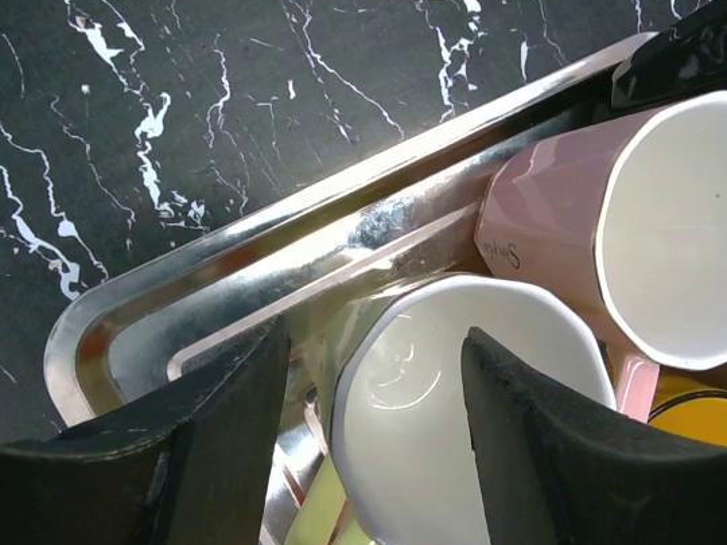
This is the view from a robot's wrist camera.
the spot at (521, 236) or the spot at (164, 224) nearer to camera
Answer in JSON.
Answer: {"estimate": "spot at (521, 236)"}
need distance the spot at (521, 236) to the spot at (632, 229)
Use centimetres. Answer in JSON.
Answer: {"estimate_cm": 3.9}
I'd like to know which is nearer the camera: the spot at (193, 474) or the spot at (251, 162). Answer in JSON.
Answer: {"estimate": "spot at (193, 474)"}
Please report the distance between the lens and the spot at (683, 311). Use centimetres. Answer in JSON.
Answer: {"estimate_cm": 16.1}
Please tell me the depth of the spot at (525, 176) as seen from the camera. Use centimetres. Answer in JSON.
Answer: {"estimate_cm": 19.7}
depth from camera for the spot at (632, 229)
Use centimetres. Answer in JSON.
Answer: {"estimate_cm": 15.7}
